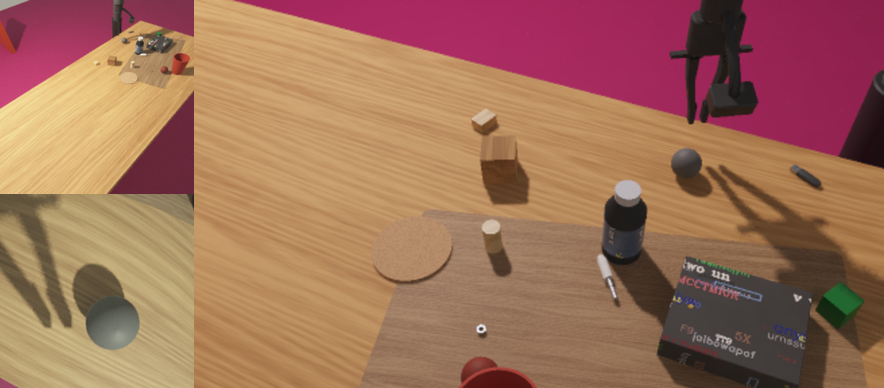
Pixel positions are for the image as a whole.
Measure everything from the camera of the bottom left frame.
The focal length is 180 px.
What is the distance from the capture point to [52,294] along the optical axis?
0.152 m

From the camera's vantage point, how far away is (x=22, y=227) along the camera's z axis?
0.144 m

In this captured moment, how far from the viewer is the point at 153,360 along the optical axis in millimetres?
166

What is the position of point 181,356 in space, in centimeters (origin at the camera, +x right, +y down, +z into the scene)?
(9.4, 6.7, 16.8)

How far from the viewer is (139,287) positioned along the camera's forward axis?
6.20 inches

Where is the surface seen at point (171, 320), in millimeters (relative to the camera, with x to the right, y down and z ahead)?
(74, 26, 163)

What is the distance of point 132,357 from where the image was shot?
0.164 metres

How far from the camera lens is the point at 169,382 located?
0.560 feet

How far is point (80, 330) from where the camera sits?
15.7cm

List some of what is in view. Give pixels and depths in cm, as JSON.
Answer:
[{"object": "ball", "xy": [112, 322], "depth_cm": 11.6}]

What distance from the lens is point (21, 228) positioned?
14.4 cm
